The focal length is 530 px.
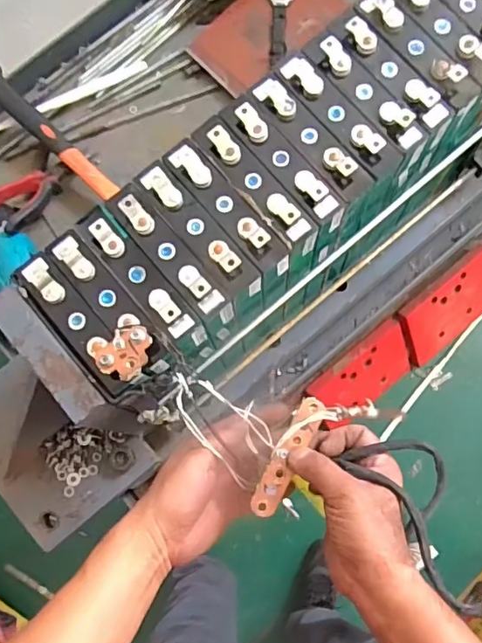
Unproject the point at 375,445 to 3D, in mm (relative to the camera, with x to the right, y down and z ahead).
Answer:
(111, 102, 425)

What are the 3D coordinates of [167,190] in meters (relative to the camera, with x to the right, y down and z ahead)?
(-0.060, -0.106, 0.458)

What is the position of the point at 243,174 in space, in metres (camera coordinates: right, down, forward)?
(0.002, -0.121, 0.463)

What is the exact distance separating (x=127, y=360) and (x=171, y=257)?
0.095 metres

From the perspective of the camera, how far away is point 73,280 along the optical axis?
445mm

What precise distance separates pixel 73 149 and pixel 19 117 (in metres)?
0.088

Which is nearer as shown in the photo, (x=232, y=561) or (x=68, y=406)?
(x=68, y=406)

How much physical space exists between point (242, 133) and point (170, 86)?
0.427 metres

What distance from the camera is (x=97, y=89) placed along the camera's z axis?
847mm

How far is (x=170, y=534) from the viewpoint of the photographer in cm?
40.4

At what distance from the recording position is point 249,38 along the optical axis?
83.1cm

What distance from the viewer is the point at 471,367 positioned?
137.9 cm

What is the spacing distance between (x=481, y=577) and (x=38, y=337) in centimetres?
123.9

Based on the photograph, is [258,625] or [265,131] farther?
[258,625]

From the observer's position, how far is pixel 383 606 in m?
0.350

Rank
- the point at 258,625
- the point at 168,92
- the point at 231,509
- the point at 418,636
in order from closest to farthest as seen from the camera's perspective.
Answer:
the point at 418,636
the point at 231,509
the point at 168,92
the point at 258,625

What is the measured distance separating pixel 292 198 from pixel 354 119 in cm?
8.8

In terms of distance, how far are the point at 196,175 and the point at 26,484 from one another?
382 millimetres

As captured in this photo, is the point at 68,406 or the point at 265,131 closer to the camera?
the point at 68,406

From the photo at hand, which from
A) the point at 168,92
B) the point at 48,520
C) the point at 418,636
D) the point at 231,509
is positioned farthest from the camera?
the point at 168,92

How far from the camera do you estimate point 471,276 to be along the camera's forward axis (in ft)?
4.242

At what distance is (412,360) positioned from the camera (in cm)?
134.0

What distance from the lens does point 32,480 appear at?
58.1 cm
